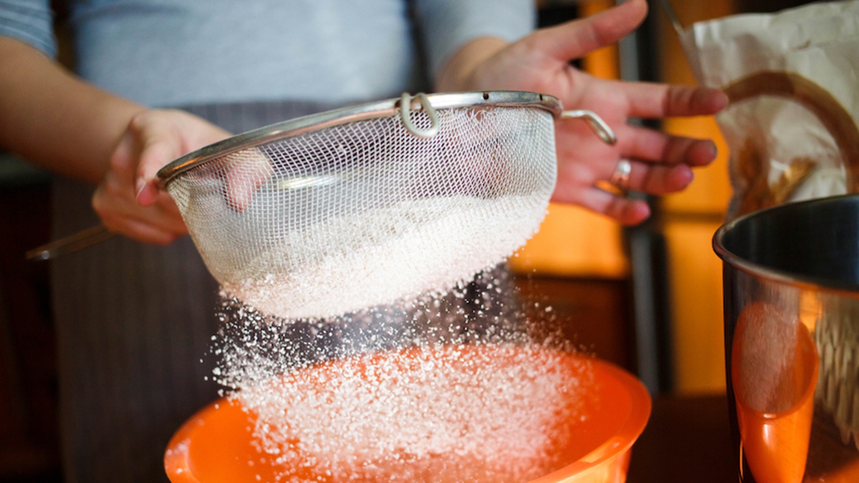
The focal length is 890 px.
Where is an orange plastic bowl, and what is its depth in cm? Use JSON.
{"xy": [573, 459], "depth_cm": 48.3}
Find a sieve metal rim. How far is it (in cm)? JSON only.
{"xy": [350, 118], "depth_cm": 42.0}
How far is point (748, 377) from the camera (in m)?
0.368
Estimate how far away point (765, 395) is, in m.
0.360
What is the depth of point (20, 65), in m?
0.638
